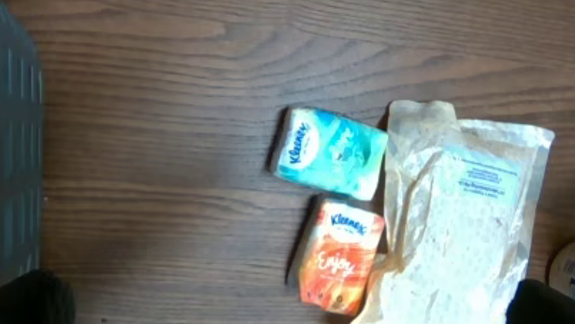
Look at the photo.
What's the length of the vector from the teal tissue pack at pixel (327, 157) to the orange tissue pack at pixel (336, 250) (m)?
0.067

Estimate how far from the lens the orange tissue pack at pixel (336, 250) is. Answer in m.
0.332

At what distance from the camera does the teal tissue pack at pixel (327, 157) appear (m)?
0.327

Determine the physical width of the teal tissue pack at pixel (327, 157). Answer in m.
0.053

